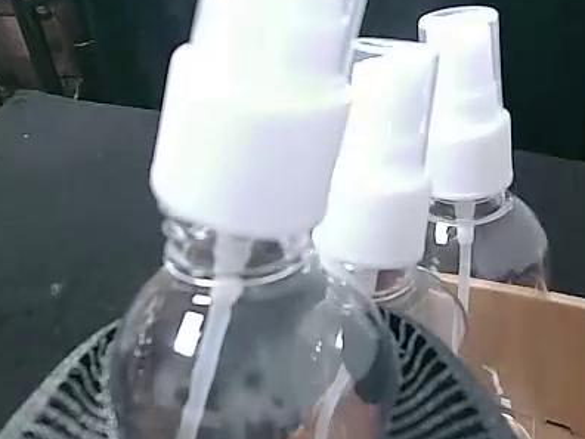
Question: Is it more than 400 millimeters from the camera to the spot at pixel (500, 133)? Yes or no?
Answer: No

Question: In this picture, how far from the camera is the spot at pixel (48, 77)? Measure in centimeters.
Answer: 168.2

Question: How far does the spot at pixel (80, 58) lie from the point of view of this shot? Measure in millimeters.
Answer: 1746

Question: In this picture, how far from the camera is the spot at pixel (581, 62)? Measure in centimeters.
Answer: 58.4

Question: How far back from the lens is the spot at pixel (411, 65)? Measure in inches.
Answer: 5.1

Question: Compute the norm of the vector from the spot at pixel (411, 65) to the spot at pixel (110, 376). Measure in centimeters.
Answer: 7.9

